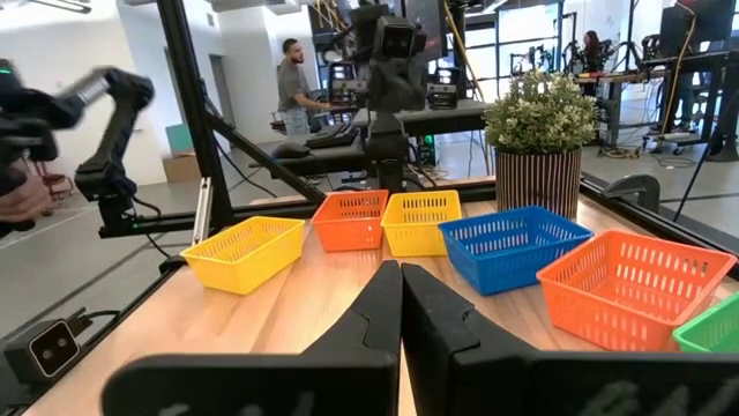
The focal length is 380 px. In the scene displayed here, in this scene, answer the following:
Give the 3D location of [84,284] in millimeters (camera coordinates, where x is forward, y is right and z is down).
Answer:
(2580, -1964, 508)

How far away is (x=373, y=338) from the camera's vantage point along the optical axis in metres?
0.063

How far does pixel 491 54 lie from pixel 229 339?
4.488 metres

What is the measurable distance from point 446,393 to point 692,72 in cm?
482.1

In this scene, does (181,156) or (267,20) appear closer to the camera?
(267,20)

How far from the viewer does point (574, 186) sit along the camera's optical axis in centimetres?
59.3

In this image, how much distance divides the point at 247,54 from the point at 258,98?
553mm

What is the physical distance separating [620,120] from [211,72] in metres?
4.946

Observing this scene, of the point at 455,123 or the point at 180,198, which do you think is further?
the point at 180,198

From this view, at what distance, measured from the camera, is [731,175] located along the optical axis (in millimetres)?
3138

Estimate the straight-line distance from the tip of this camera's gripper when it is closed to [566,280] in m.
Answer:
0.330

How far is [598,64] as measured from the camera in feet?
13.989

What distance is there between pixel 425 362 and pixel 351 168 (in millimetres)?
1055

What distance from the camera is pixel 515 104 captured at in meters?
0.570

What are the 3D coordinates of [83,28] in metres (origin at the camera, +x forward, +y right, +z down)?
(4.179, -3.193, -2.059)

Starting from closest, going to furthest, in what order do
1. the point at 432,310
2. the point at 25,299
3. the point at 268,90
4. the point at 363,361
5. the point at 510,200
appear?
the point at 363,361, the point at 432,310, the point at 510,200, the point at 25,299, the point at 268,90

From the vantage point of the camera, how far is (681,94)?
364.9cm

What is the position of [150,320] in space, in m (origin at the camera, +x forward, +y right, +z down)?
(0.469, -0.273, 0.137)

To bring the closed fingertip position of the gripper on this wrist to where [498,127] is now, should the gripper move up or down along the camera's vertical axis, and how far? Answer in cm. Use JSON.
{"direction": "up", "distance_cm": 15.1}

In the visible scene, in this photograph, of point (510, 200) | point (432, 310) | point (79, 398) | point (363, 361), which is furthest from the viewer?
point (510, 200)

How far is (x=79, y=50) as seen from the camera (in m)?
4.219

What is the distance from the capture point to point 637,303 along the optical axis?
15.27 inches

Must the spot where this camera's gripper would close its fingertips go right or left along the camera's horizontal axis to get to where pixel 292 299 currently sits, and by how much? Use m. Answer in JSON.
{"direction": "left", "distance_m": 0.106}

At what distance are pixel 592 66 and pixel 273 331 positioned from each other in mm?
5083

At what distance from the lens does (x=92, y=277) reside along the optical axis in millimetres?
2670

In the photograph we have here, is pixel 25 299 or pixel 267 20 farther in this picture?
pixel 267 20

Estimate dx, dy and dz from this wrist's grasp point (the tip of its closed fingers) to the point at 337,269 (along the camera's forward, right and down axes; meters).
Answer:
(0.434, -0.054, 0.065)
